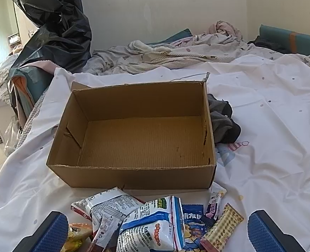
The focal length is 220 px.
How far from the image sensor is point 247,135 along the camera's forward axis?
0.470 metres

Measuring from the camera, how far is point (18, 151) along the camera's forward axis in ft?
1.625

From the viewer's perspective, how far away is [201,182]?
35.0 cm

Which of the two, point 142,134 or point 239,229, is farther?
point 142,134

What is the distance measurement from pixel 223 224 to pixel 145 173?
13.9 centimetres

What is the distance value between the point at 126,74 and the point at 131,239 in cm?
91.2

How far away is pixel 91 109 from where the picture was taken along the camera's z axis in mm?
488

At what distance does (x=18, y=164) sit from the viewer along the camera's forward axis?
0.486 m

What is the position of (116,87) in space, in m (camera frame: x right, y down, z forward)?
(-0.078, -0.079, 0.432)

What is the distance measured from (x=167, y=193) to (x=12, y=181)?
15.13 inches

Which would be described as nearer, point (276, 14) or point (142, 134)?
point (142, 134)

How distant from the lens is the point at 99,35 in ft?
5.733

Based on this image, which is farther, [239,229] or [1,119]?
[1,119]

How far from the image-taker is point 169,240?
20.0cm

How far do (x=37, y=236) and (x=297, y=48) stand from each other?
1521mm

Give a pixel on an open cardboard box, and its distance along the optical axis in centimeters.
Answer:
[135,141], 46.3 centimeters

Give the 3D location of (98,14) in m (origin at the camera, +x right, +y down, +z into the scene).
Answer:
(-0.482, -0.970, 1.663)

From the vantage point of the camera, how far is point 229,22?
175.4 cm
